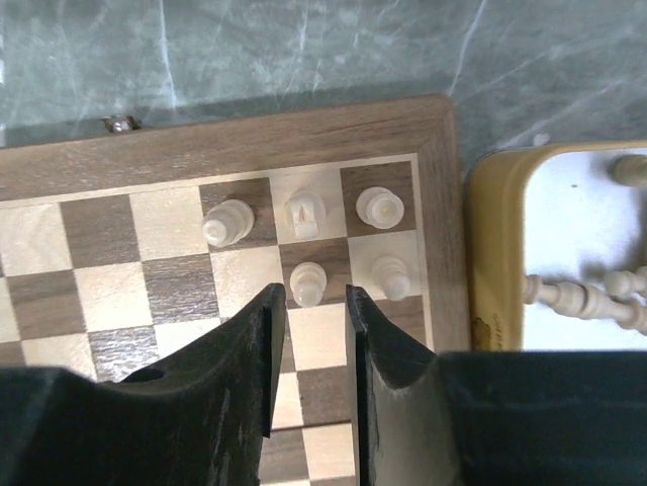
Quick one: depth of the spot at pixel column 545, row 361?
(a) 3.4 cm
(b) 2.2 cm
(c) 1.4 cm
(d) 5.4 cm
a

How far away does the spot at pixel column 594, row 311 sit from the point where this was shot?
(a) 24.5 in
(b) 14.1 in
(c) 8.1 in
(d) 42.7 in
c

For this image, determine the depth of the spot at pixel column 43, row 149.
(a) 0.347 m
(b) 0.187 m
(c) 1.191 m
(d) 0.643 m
b

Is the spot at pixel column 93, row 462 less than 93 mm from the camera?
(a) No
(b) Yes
b

